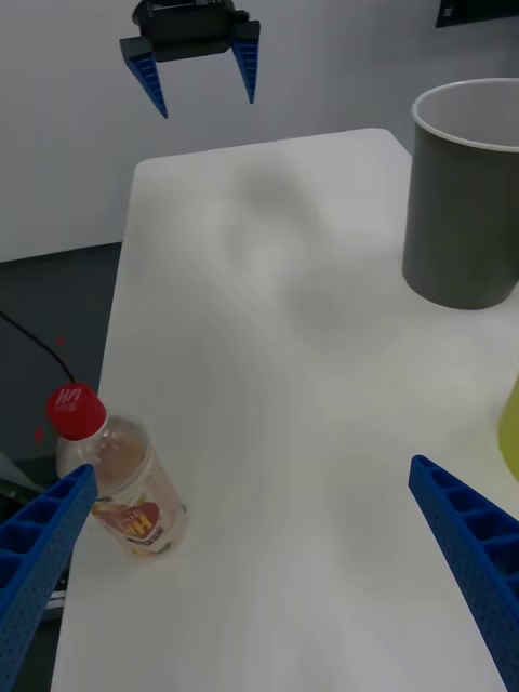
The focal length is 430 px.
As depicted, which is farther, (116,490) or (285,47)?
(285,47)

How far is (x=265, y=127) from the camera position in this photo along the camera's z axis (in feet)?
5.898

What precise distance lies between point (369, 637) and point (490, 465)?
208 mm

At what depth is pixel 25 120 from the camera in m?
1.649

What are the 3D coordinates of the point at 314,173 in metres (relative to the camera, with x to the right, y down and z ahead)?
(0.123, -0.369, 0.890)

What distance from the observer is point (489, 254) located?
0.507 m

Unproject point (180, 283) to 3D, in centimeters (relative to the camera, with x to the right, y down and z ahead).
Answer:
(-11.8, -10.3, 67.0)

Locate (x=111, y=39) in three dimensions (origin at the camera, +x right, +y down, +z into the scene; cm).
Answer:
(-51.5, -111.3, 150.6)

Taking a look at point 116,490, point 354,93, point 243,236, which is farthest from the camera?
point 354,93

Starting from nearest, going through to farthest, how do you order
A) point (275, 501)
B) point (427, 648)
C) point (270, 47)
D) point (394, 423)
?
point (427, 648), point (275, 501), point (394, 423), point (270, 47)

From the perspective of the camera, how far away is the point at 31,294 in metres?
1.940

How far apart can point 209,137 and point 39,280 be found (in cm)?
102.7

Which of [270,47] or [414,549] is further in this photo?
[270,47]

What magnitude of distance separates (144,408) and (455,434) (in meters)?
0.355

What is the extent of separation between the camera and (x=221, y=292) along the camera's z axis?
25.57 inches

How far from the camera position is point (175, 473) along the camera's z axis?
45.2 cm

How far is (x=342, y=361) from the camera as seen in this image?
0.543 m

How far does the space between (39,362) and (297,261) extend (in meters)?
1.339

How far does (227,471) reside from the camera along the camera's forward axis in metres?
0.448

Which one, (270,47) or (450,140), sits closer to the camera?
(450,140)

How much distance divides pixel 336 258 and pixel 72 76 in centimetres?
148.2

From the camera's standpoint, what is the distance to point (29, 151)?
173.4 centimetres

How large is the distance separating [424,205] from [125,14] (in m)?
1.516
